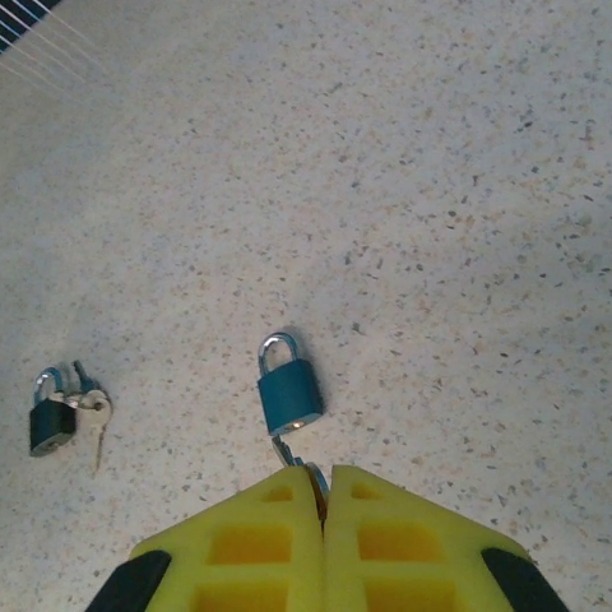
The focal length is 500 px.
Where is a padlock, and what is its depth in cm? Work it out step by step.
Location: (287, 389)
Endpoints: (259, 388), (314, 375)
Span in the image = √((314 - 259)² + (388 - 375)²) = 57 px
Actual span ≈ 2.5 cm
Distance from the camera = focal length × actual span / span in the image = 500 × 2.5 / 57 = 21.9 cm
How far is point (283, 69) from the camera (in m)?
0.279
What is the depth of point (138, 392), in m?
0.268
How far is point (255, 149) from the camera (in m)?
0.272
